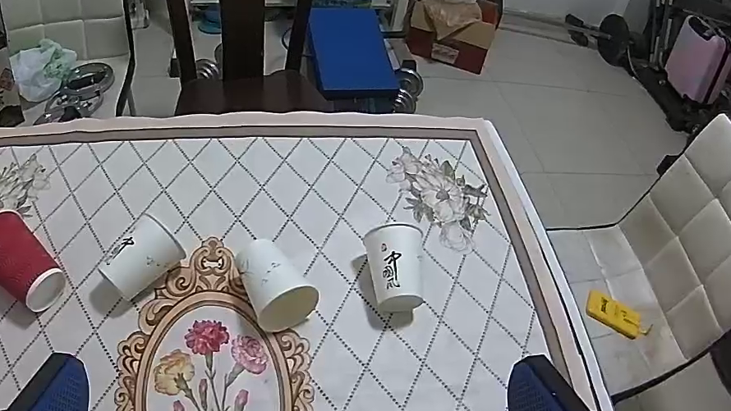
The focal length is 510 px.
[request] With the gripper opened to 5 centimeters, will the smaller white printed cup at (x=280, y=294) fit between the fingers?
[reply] No.
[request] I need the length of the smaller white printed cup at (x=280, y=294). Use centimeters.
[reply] 10.4 centimeters.
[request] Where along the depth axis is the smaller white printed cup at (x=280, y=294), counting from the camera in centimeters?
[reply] 52.9 centimeters.
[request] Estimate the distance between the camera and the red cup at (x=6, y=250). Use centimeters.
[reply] 52.9 centimeters.
